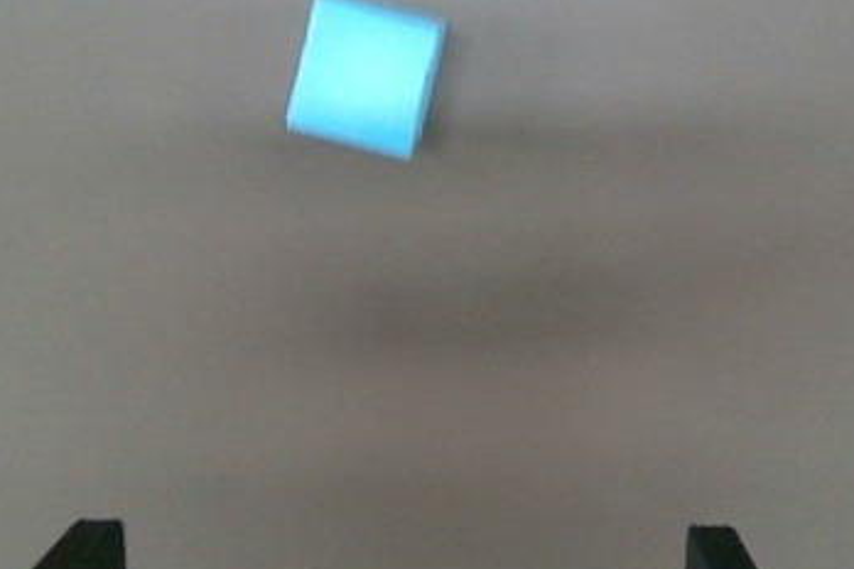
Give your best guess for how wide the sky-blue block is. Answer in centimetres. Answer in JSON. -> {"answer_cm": 6}
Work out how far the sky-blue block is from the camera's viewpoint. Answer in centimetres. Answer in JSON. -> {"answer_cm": 44}
